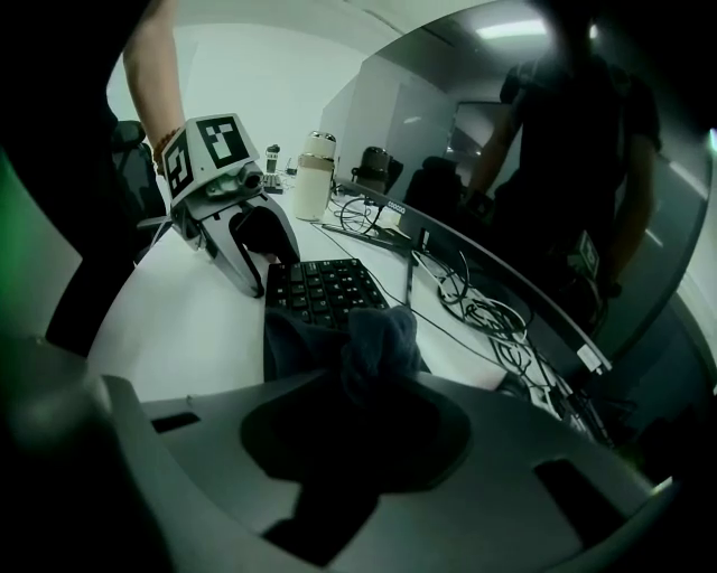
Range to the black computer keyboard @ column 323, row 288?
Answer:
18.6 centimetres, roughly.
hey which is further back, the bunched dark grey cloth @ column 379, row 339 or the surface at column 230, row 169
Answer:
The surface at column 230, row 169, it's more distant.
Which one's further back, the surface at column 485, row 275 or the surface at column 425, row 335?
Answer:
The surface at column 485, row 275.
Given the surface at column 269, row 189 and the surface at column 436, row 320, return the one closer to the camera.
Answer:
That's the surface at column 436, row 320.
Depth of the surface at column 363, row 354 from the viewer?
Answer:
The camera is 9.4 centimetres from the surface at column 363, row 354.
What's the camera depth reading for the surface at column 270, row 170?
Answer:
Maybe 109.0 centimetres.
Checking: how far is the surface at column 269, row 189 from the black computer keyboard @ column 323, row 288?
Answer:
Close to 61.9 centimetres.
